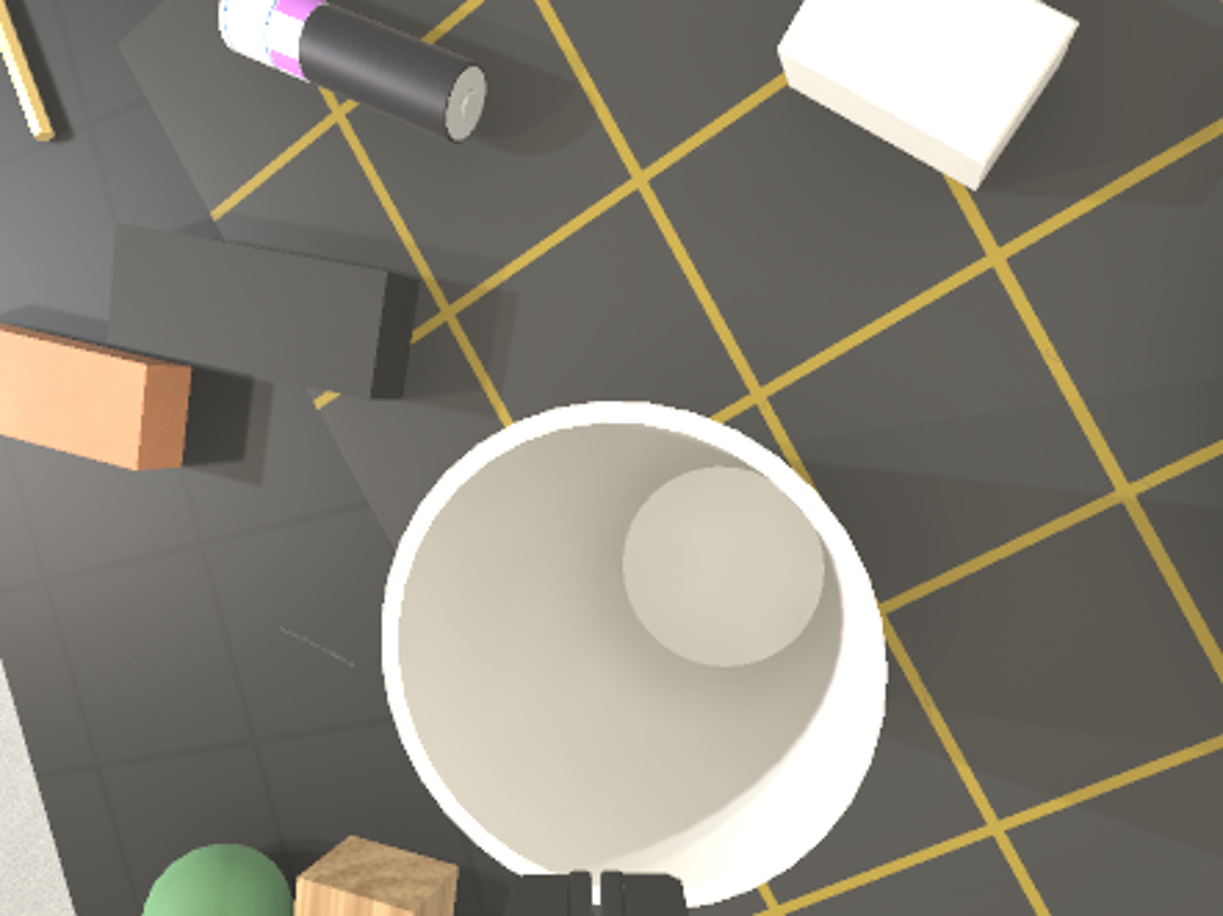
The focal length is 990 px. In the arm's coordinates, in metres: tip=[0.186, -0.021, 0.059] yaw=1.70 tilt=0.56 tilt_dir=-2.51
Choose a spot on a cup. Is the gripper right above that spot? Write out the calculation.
Cup: pixel (635, 651)
Where the gripper would land: (755, 635)
Offset right in the image ≈ -0.027 m
Offset up in the image ≈ -0.003 m
Image right, in the arm's axes = (cos(yaw), sin(yaw)) = (cos(1.70), sin(1.70)) = (-0.129, 0.992)
Image up, in the arm's axes = (-sin(yaw), cos(yaw)) = (-0.992, -0.129)
Move = offset right · image right + offset up · image up = -0.027 · (-0.129, 0.992) + (-0.003) · (-0.992, -0.129) = (0.006, -0.026) m
Goal = tip + move = (0.186, -0.021) + (0.006, -0.026) = (0.192, -0.047) m
Distance to move = √(0.006² + (-0.026)²) = 0.027 m
Lined up (within 0.02 m)? 0.027 ≥ 0.02, so no
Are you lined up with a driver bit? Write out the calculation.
Driver bit: pixel (9, 45)
Where the gripper would land: (755, 635)
Offset right in the image ≈ -0.206 m
Offset up in the image ≈ 0.155 m
Image right, in the arm's axes = (cos(yaw), sin(yaw)) = (cos(1.70), sin(1.70)) = (-0.129, 0.992)
Image up, in the arm's axes = (-sin(yaw), cos(yaw)) = (-0.992, -0.129)
Move = offset right · image right + offset up · image up = -0.206 · (-0.129, 0.992) + 0.155 · (-0.992, -0.129) = (-0.127, -0.224) m
Goal = tip + move = (0.186, -0.021) + (-0.127, -0.224) = (0.059, -0.245) m
Distance to move = √((-0.127)² + (-0.224)²) = 0.257 m
Lined up (within 0.02 m)? 0.257 ≥ 0.02, so no
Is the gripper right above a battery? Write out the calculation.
Battery: pixel (352, 56)
Where the gripper would land: (755, 635)
Offset right in the image ≈ -0.092 m
Offset up in the image ≈ 0.135 m
Image right, in the arm's axes = (cos(yaw), sin(yaw)) = (cos(1.70), sin(1.70)) = (-0.129, 0.992)
Image up, in the arm's axes = (-sin(yaw), cos(yaw)) = (-0.992, -0.129)
Move = offset right · image right + offset up · image up = -0.092 · (-0.129, 0.992) + 0.135 · (-0.992, -0.129) = (-0.122, -0.109) m
Goal = tip + move = (0.186, -0.021) + (-0.122, -0.109) = (0.064, -0.130) m
Distance to move = √((-0.122)² + (-0.109)²) = 0.164 m
Lined up (within 0.02 m)? 0.164 ≥ 0.02, so no
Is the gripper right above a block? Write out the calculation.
Block: pixel (922, 48)
Where the gripper would land: (755, 635)
Offset right in the image ≈ 0.033 m
Offset up in the image ≈ 0.121 m
Image right, in the arm's axes = (cos(yaw), sin(yaw)) = (cos(1.70), sin(1.70)) = (-0.129, 0.992)
Image up, in the arm's axes = (-sin(yaw), cos(yaw)) = (-0.992, -0.129)
Move = offset right · image right + offset up · image up = 0.033 · (-0.129, 0.992) + 0.121 · (-0.992, -0.129) = (-0.124, 0.017) m
Goal = tip + move = (0.186, -0.021) + (-0.124, 0.017) = (0.062, -0.004) m
Distance to move = √((-0.124)² + 0.017²) = 0.125 m
Lined up (within 0.02 m)? 0.125 ≥ 0.02, so no
